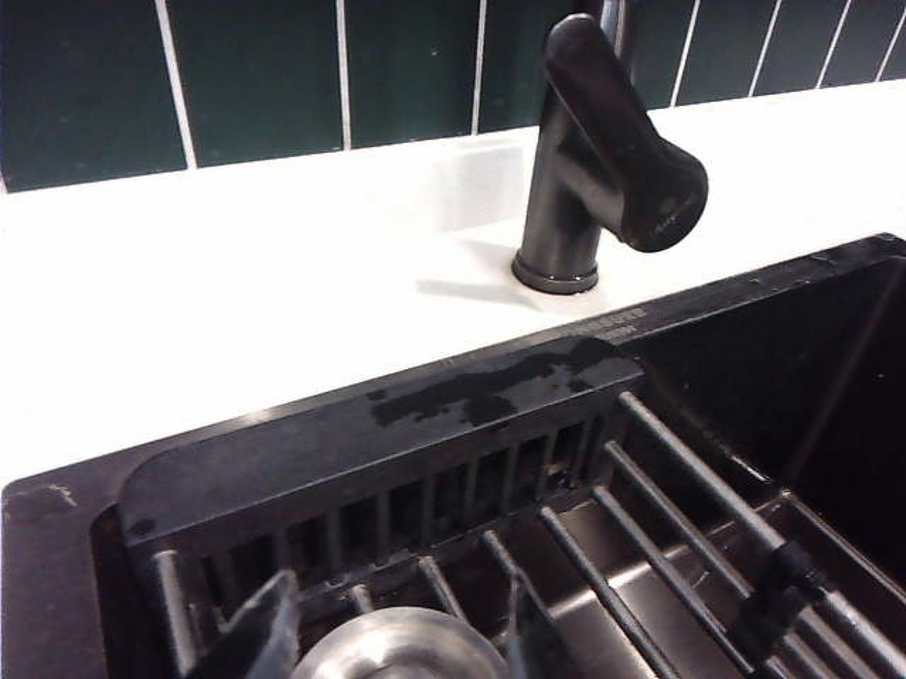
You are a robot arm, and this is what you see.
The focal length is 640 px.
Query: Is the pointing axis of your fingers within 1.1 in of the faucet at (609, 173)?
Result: No.
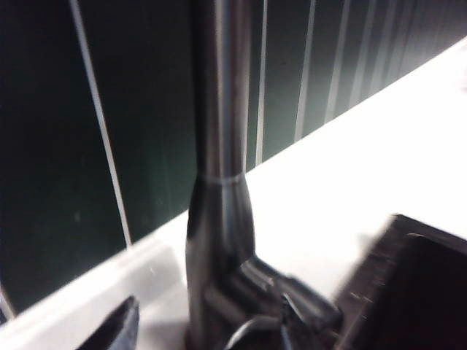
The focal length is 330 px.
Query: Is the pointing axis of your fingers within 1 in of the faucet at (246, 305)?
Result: No.
